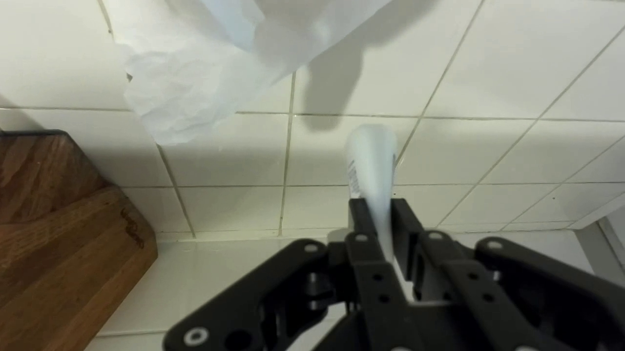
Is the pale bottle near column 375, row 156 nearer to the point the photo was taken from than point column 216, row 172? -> Yep
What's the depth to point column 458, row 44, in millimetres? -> Approx. 243 mm
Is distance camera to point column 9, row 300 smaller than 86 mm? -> Nope
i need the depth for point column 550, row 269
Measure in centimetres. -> Approx. 10.7 cm
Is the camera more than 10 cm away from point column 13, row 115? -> Yep
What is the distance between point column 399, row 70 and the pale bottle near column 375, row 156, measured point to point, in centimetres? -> Approx. 11.0 cm
